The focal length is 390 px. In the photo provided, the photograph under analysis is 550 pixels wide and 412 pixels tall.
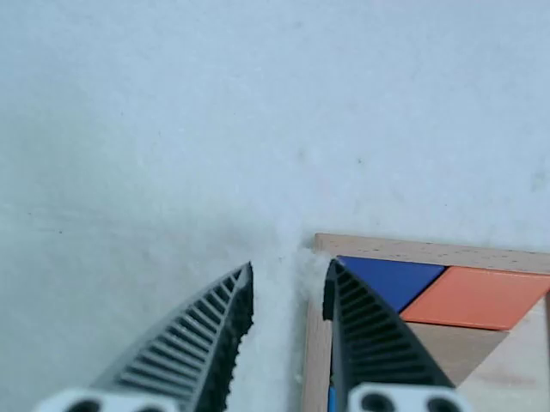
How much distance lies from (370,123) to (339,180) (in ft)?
0.10

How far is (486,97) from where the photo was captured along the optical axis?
0.18m

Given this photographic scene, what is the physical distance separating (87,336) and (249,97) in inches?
4.82

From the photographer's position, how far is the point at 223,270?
0.16 metres

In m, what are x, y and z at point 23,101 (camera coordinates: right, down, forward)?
(-0.109, -0.045, 0.176)

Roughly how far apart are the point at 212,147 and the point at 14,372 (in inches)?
4.75

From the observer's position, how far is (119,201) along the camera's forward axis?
16.8 cm

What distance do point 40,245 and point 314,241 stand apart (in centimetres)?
11.5

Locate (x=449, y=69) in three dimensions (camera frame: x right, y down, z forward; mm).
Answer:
(87, -62, 185)

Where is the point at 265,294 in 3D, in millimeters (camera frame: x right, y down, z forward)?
(0, 39, 162)

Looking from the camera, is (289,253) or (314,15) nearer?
(289,253)

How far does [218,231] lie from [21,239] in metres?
0.08

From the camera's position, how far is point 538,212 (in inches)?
6.79

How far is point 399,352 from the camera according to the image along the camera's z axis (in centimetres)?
9.3

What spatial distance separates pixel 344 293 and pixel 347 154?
0.08 m

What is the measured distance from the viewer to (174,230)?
0.17 metres

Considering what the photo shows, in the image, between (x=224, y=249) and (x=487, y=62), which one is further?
(x=487, y=62)

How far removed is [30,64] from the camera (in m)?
0.18

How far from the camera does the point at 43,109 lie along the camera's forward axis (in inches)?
6.91

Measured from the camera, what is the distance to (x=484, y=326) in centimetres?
15.6
